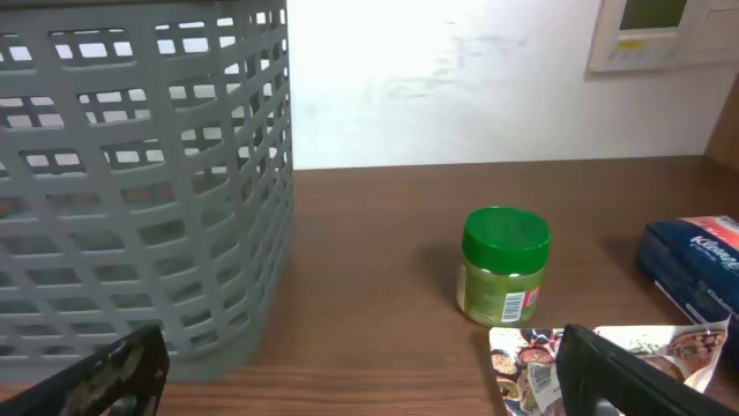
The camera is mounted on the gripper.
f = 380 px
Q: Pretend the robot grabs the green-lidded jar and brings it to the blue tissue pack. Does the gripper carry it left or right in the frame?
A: right
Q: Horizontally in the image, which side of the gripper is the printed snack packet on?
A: right
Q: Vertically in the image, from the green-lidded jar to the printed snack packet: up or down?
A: down
